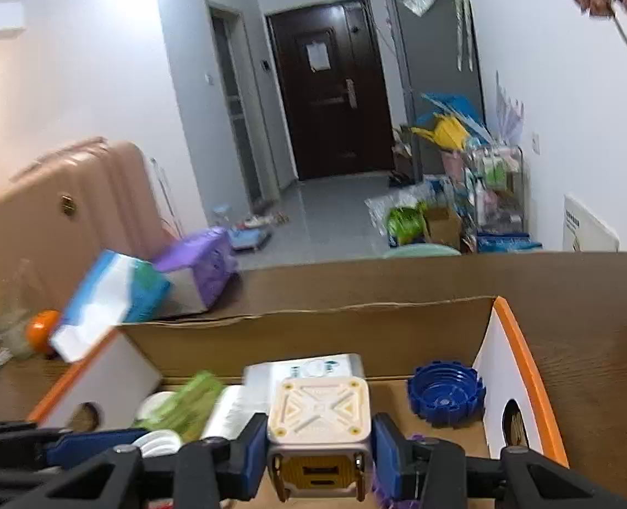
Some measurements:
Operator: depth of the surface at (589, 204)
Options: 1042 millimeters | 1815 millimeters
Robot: 1042 millimeters
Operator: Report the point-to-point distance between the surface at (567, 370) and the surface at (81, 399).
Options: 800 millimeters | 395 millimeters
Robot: 395 millimeters
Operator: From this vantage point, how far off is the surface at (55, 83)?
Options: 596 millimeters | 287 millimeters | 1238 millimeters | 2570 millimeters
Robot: 2570 millimeters
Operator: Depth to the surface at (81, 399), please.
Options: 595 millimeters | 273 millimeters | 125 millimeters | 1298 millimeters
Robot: 273 millimeters
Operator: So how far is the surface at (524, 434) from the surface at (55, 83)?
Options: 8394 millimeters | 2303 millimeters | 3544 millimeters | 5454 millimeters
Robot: 3544 millimeters
